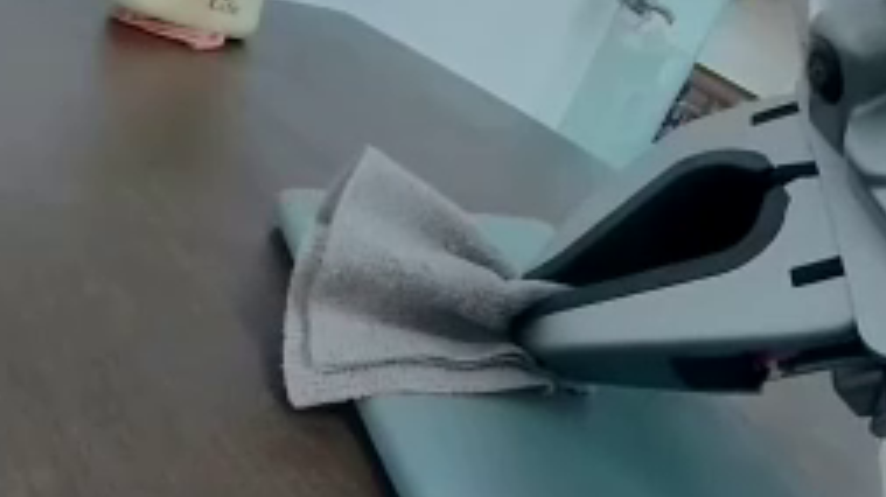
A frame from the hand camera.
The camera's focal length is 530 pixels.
i need the depth for the gray cloth
Measure in cm. 15.3 cm.
What width must the gripper clear to close on the gray cloth? Measure in cm. 7.6 cm.
